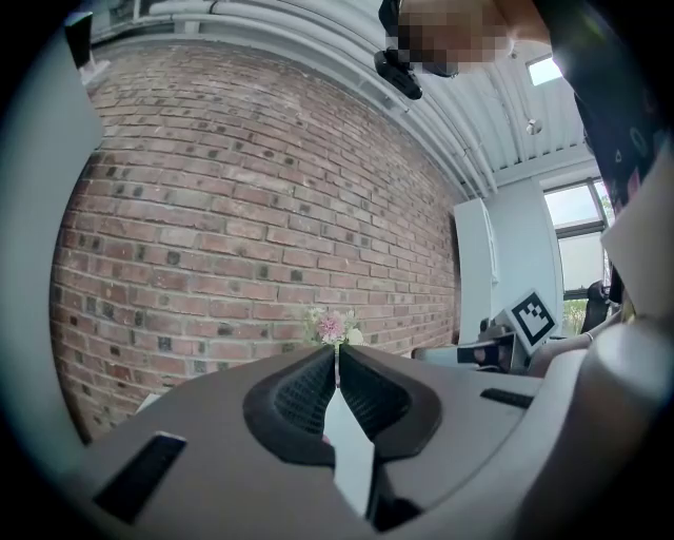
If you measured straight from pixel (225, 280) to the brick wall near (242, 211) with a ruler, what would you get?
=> 0.217 m
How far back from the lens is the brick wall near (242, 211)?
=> 0.442 m
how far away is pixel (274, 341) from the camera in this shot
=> 0.455 m
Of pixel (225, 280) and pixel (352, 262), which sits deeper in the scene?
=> Pixel (352, 262)
